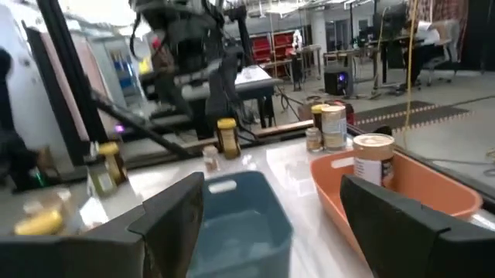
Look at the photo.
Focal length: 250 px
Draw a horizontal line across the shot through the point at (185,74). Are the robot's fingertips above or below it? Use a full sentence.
The robot's fingertips appear below the point at (185,74) in the shot.
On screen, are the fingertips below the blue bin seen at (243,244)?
No.
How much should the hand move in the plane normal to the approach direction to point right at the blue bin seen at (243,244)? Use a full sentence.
The sideways and vertical offset from the gripper's axis to the blue bin seen at (243,244) is 2.2 cm left and 22.8 cm down.
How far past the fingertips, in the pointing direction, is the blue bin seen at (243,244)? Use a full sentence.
The approach-axis offset between the TCP and the blue bin is 20.5 cm.
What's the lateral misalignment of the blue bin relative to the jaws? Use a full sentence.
To be in line with the blue bin, the fingertips should slide 2.2 cm left.
